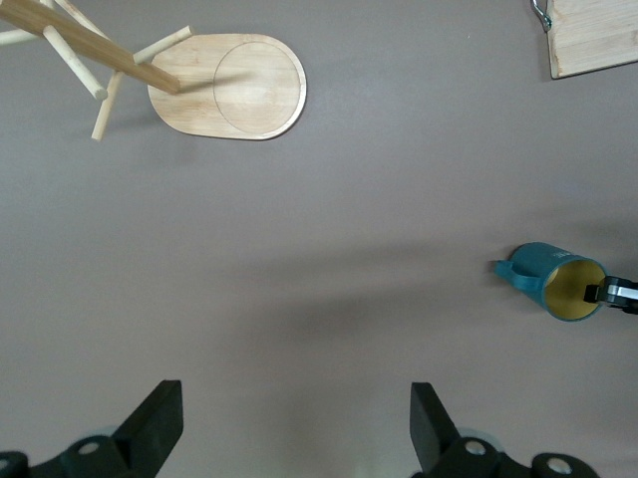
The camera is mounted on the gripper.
The camera sees pixel x=230, y=244 at a depth of 57.7 centimeters.
Looking at pixel x=541, y=411 and pixel x=419, y=73, what sits nearer the lens is pixel x=419, y=73.
Seen from the camera, the table at x=297, y=418 lies at a depth of 63.1 centimeters.
Taking depth into account, pixel x=230, y=244 and the table at x=297, y=418 are 30.7 centimeters apart.
Pixel x=150, y=191 has a depth from the camera of 56.7 centimeters.
